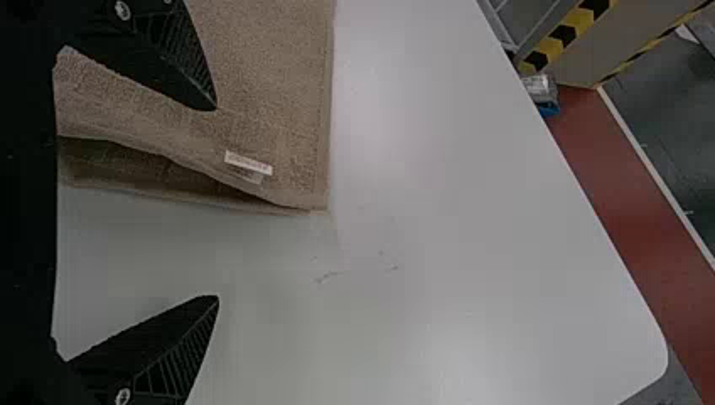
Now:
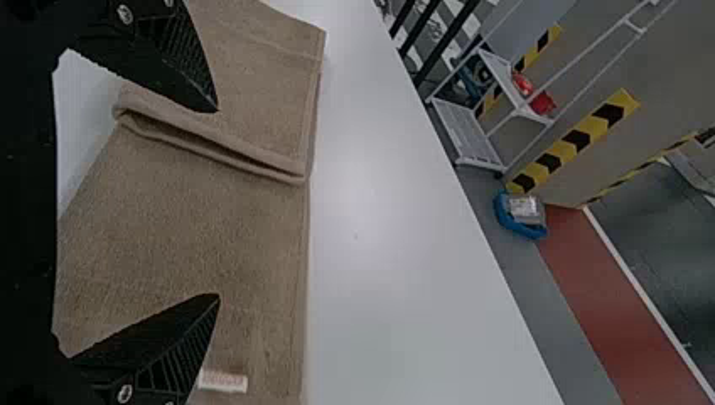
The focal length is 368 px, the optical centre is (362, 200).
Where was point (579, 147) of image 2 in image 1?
[596, 14]
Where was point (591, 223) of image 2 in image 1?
[605, 104]
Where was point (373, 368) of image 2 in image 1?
[400, 99]
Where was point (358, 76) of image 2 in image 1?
out of view
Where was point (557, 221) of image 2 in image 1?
[570, 102]
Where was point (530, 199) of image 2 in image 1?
[542, 77]
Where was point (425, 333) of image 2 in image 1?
[442, 86]
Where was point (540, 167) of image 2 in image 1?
[554, 42]
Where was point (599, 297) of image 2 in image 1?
[608, 172]
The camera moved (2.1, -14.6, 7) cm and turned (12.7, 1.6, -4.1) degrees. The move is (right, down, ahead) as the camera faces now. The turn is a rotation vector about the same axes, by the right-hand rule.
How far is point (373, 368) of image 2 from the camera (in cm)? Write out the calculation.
In image 1: (400, 99)
Lens distortion: small
With the camera's turn undone = (400, 99) rotated by (-12.7, -1.6, 4.1) degrees = (392, 186)
Parallax in y = 186 - 368 = -182 px
Pixels from centre = 186 - 200 = -14 px
Depth = (focal length * move down - pixels from centre * move ahead) / parallax = (368 * (-14.6) - (-14) * 7) / (-182) = (-5372.8 - (-98)) / (-182) = -5274.8 / (-182) = 29.0 cm
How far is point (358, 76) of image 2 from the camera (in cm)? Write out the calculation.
In image 1: out of view, so can't triangulate
Estimated depth ≈ 54.9 cm
